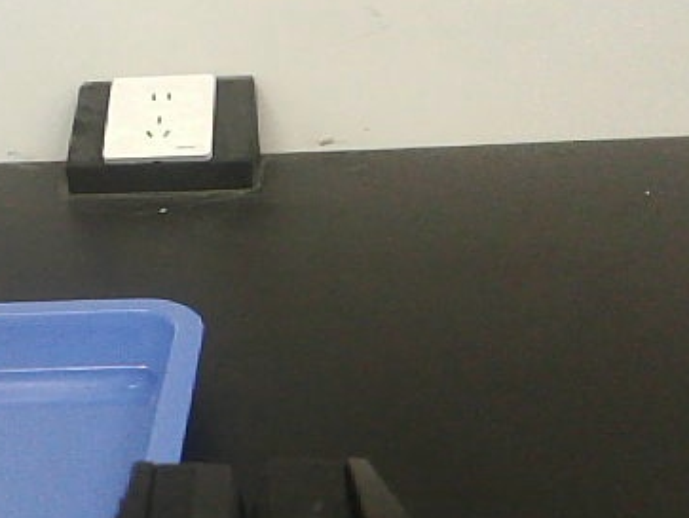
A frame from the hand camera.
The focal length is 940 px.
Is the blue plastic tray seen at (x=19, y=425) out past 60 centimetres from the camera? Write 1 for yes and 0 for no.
0

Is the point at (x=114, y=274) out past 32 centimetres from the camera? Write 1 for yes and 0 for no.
1

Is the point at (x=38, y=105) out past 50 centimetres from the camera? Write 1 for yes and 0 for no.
1

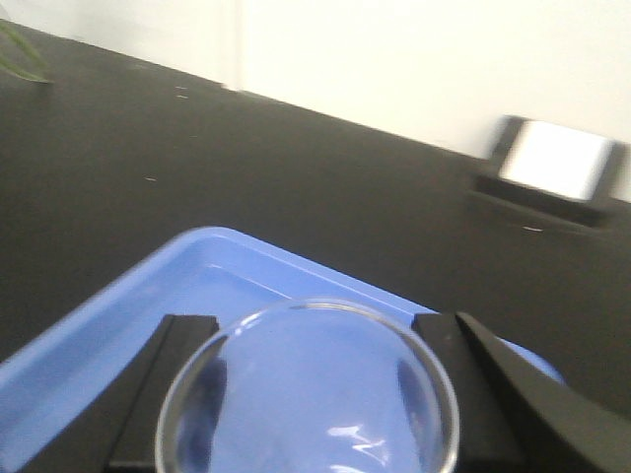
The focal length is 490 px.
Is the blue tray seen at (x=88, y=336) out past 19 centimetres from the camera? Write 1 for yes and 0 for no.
1

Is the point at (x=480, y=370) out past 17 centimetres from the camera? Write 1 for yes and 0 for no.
0

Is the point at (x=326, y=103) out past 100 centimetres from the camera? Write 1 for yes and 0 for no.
0

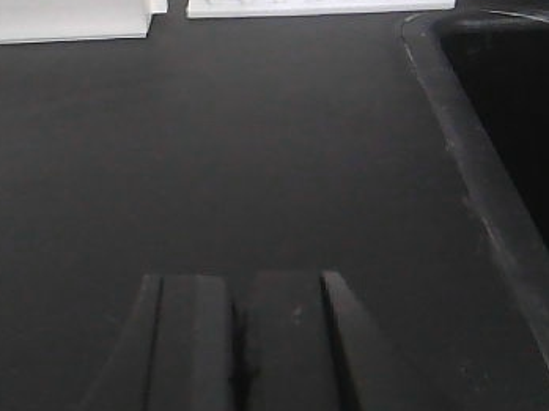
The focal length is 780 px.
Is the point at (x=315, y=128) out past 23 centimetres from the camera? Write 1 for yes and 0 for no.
1

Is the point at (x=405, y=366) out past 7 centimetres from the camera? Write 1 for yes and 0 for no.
1

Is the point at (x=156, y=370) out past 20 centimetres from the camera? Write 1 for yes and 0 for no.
0

